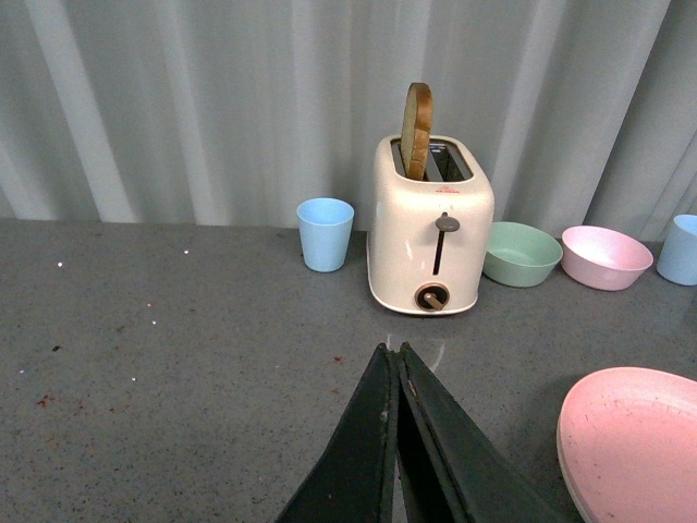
greater camera distance (the pink plate @ <638, 447>, pixel <27, 360>): Pixel <27, 360>
pixel <175, 356> observed depth: 0.48 m
camera-to-pixel <60, 355> distance: 0.47 m
measured depth of pixel <652, 210>: 0.69 m
pixel <652, 210> / the pink plate @ <638, 447> distance: 0.46 m
pixel <442, 110> depth (from camera): 0.64 m
